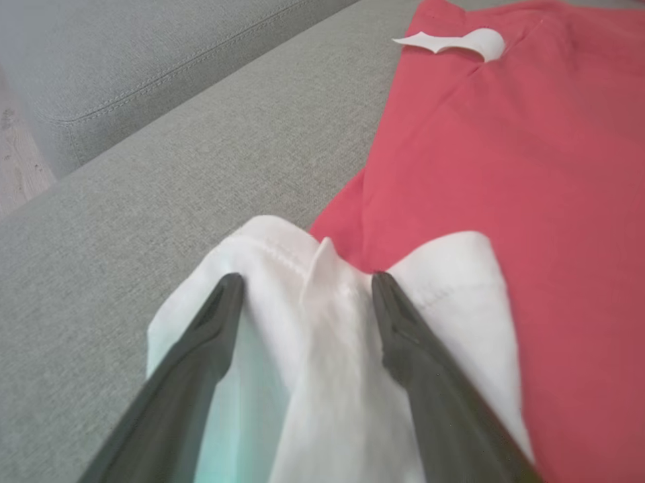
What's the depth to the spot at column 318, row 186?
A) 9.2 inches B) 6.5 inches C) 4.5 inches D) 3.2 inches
B)
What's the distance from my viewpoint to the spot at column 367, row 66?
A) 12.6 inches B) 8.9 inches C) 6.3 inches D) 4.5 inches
B)
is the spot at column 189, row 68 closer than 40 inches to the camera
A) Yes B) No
A)
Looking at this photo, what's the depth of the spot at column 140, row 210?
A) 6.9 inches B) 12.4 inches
A)
